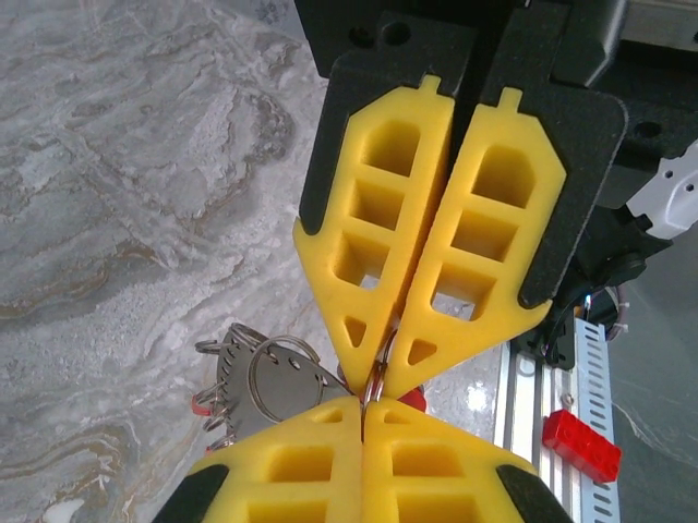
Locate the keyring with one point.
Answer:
(376,376)

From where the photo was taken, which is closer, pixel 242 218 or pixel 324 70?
pixel 324 70

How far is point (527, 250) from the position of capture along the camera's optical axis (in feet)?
0.27

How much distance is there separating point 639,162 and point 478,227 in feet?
0.20

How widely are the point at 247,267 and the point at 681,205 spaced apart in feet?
1.21

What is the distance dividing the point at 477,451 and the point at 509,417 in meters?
0.37

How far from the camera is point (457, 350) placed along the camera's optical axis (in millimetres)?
86

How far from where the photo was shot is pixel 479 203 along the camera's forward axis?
8.2 cm

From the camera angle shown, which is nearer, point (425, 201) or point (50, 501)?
point (425, 201)

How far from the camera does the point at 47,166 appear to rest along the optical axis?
388 millimetres

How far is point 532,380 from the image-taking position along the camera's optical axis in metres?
0.43

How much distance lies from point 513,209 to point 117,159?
0.43 metres

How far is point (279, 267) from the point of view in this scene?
40.5 centimetres

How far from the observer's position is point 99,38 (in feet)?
1.60

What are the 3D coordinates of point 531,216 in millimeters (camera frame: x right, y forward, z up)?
(33, 80, 9)

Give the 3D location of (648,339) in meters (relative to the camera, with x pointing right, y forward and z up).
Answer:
(0.347, 0.500, -0.091)

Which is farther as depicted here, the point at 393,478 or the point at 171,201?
the point at 171,201

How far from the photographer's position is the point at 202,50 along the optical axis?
528 mm
